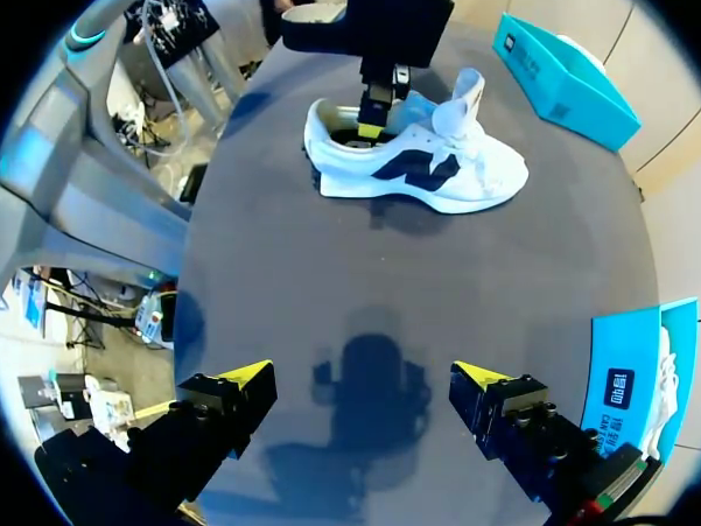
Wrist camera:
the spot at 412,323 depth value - 268 millimetres
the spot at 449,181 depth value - 257 millimetres
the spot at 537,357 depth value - 234 millimetres
